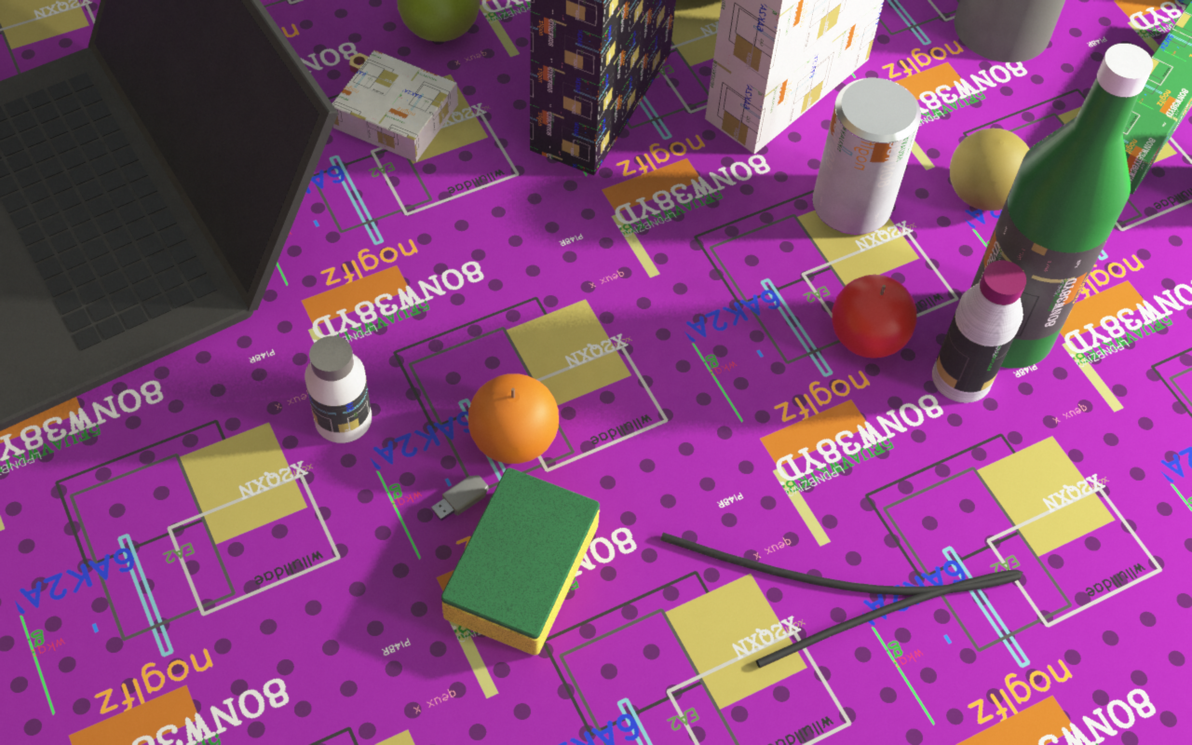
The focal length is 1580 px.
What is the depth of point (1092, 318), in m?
1.258
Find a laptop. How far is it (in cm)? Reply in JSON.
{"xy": [146, 191], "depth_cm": 127.5}
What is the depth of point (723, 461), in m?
1.175
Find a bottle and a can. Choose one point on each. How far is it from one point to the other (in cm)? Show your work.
Bottle: at (981, 333), depth ≈ 113.5 cm
Can: at (865, 155), depth ≈ 120.8 cm
Difference across the image ≈ 15.6 cm
Depth difference = 120.8 − 113.5 = 7.3 cm
Distance = √(difference across the image² + depth difference²) = √(15.6² + 7.3²) = 17.2 cm
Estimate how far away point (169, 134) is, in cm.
127.3
